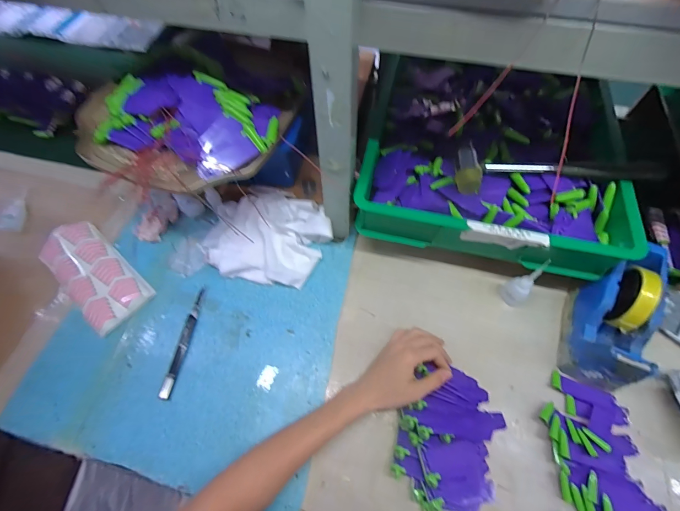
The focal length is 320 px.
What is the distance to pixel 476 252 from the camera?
0.485 m

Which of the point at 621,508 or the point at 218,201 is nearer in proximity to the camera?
the point at 621,508

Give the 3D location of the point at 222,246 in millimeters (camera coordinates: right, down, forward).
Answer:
(-194, -15, 530)

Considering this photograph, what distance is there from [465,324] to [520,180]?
8.85 inches

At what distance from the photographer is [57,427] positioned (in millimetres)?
437

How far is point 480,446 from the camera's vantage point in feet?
1.346

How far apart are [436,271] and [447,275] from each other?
18 mm

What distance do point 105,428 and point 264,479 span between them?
23.6 cm

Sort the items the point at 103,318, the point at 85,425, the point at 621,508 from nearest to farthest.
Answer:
the point at 621,508, the point at 85,425, the point at 103,318

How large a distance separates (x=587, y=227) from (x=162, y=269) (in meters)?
0.647

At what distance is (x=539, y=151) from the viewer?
0.478 metres

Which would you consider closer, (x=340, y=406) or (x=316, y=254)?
(x=340, y=406)

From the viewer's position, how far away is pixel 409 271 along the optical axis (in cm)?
54.2

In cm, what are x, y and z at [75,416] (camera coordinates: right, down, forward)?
(-36.2, 22.1, 44.1)

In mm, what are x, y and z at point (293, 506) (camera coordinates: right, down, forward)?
(-56, 303, 390)

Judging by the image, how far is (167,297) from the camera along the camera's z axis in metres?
0.518

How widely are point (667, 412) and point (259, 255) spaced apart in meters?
0.612

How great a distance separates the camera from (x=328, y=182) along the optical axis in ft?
1.492

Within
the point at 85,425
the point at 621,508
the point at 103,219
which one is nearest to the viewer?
the point at 621,508

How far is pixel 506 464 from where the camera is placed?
40.6 centimetres

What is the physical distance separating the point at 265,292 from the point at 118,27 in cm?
89.4

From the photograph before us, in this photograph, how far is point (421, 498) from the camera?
1.256 feet

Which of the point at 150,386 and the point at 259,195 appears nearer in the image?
the point at 150,386
